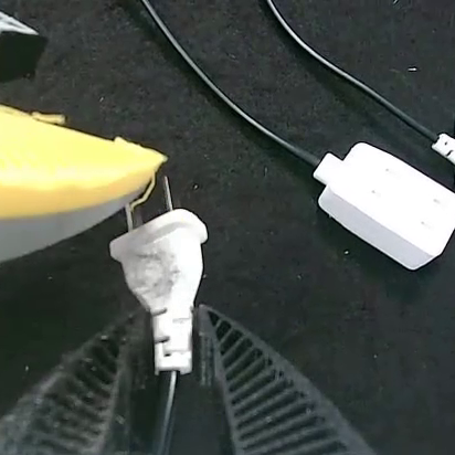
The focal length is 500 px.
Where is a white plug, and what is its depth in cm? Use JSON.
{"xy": [382, 199], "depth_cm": 18.9}
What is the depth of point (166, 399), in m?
0.12
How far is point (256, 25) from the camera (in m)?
0.22
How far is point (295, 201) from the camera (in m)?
0.20
